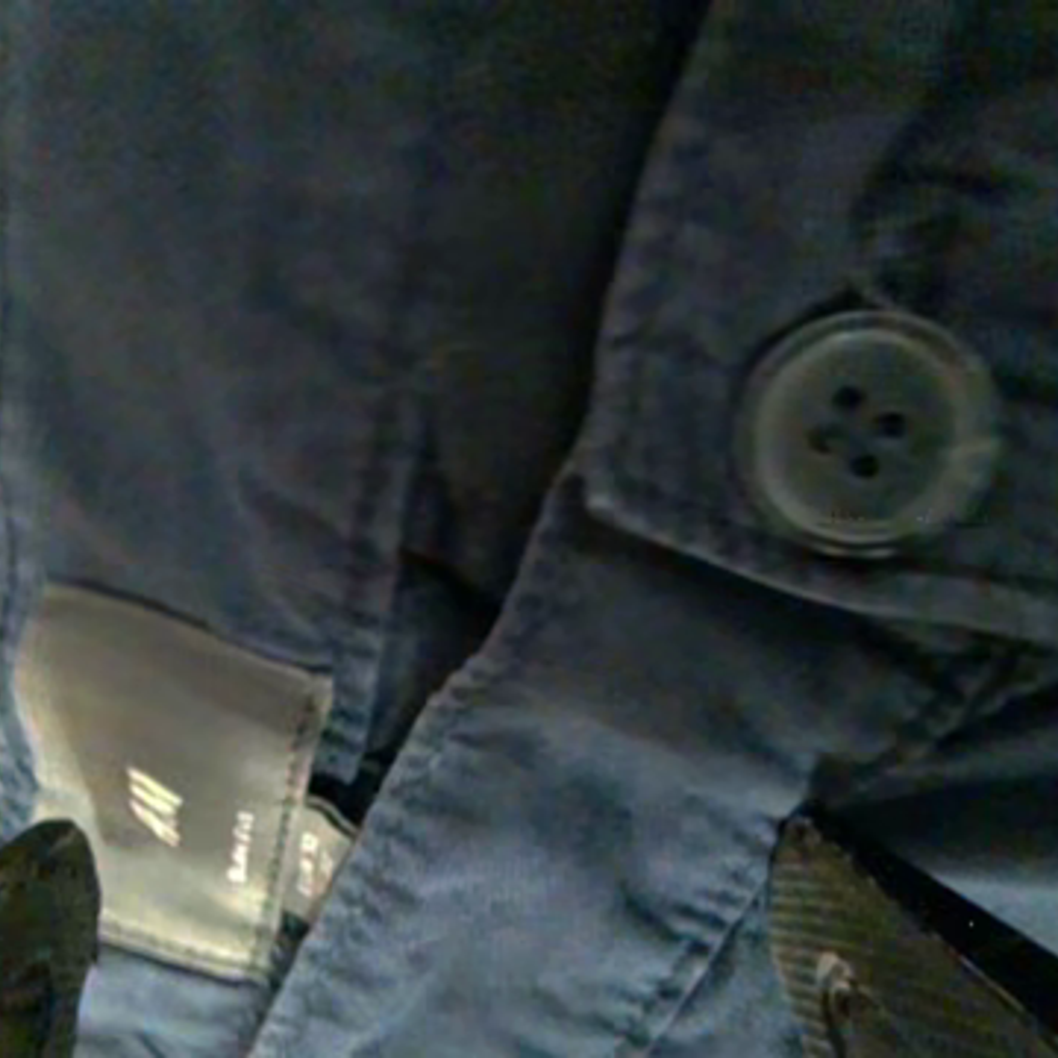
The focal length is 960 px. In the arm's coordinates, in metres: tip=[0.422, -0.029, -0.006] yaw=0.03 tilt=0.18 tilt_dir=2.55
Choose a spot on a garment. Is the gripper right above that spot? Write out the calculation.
Garment: pixel (409, 251)
Going straight down, the gripper lands at: (425, 860)
Error right in the picture ≈ -0.001 m
Error up in the picture ≈ 0.059 m
Picture right, in the arm's axes = (cos(yaw), sin(yaw)) = (cos(0.03), sin(0.03)) = (1.000, 0.030)
Picture up, in the arm's axes = (-sin(yaw), cos(yaw)) = (-0.030, 1.000)
Move = error right × picture right + error up × picture up = -0.001 × (1.000, 0.030) + 0.059 × (-0.030, 1.000) = (-0.003, 0.059) m
New position = tip + move = (0.422, -0.029) + (-0.003, 0.059) = (0.419, 0.030) m
Distance to move = √((-0.003)² + 0.059²) = 0.059 m
Lined up (within 0.02 m)? 0.059 ≥ 0.02, so no
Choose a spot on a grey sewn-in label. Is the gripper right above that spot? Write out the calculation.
Grey sewn-in label: pixel (174, 724)
Going straight down, the gripper lands at: (425, 860)
Error right in the picture ≈ -0.026 m
Error up in the picture ≈ 0.013 m
Picture right, in the arm's axes = (cos(yaw), sin(yaw)) = (cos(0.03), sin(0.03)) = (1.000, 0.030)
Picture up, in the arm's axes = (-sin(yaw), cos(yaw)) = (-0.030, 1.000)
Move = error right × picture right + error up × picture up = -0.026 × (1.000, 0.030) + 0.013 × (-0.030, 1.000) = (-0.026, 0.012) m
New position = tip + move = (0.422, -0.029) + (-0.026, 0.012) = (0.396, -0.017) m
Distance to move = √((-0.026)² + 0.012²) = 0.029 m
Lined up (within 0.02 m)? 0.029 ≥ 0.02, so no
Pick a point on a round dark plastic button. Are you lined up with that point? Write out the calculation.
Round dark plastic button: pixel (868, 442)
Going straight down, the gripper lands at: (425, 860)
Error right in the picture ≈ 0.036 m
Error up in the picture ≈ 0.045 m
Picture right, in the arm's axes = (cos(yaw), sin(yaw)) = (cos(0.03), sin(0.03)) = (1.000, 0.030)
Picture up, in the arm's axes = (-sin(yaw), cos(yaw)) = (-0.030, 1.000)
Move = error right × picture right + error up × picture up = 0.036 × (1.000, 0.030) + 0.045 × (-0.030, 1.000) = (0.035, 0.046) m
New position = tip + move = (0.422, -0.029) + (0.035, 0.046) = (0.457, 0.017) m
Distance to move = √(0.035² + 0.046²) = 0.058 m
Lined up (within 0.02 m)? 0.058 ≥ 0.02, so no
